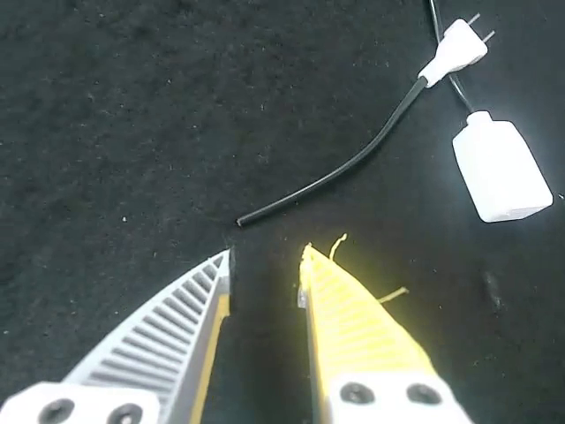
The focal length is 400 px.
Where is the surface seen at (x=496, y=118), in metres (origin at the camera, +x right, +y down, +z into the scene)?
(0.129, -0.050, 0.232)

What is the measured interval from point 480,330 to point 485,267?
0.104 ft

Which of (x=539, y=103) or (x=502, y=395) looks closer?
(x=502, y=395)

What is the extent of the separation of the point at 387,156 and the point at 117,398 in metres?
0.17

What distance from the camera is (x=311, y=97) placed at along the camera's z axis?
19.9 cm

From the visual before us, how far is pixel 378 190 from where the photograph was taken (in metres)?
0.20

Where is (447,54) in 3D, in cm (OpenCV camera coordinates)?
(9.6, -8.3, 22.2)

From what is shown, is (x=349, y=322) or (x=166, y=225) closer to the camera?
(x=349, y=322)

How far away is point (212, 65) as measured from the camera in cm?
18.6

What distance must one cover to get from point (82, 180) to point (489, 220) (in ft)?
0.62

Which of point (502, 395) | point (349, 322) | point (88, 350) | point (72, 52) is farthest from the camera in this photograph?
point (502, 395)

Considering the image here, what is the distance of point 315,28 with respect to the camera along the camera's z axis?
0.683 ft

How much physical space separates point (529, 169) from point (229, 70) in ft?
0.51

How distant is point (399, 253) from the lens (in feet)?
0.63

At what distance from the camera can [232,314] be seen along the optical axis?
0.16 meters

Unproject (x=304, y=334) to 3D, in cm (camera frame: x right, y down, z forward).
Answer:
(1.4, 5.4, 17.0)

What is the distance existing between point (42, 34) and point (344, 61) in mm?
140

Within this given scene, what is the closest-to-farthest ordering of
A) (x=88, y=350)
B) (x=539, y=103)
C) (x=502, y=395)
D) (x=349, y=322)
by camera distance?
(x=349, y=322) < (x=88, y=350) < (x=502, y=395) < (x=539, y=103)

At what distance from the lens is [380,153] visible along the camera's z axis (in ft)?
0.67

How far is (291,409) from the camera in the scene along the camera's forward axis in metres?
0.16

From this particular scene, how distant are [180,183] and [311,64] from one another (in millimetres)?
91

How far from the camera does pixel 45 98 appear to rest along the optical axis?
16.3cm

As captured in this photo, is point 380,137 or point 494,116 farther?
point 494,116
